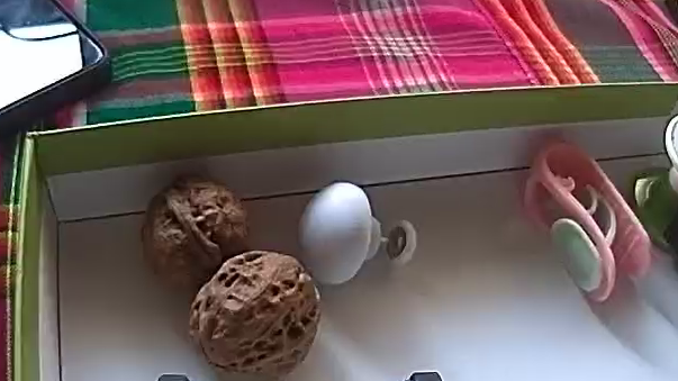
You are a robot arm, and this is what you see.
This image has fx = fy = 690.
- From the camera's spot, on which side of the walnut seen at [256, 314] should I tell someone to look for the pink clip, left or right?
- Right.
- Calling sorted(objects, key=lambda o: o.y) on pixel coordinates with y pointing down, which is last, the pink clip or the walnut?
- The walnut.
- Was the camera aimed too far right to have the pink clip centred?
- No.
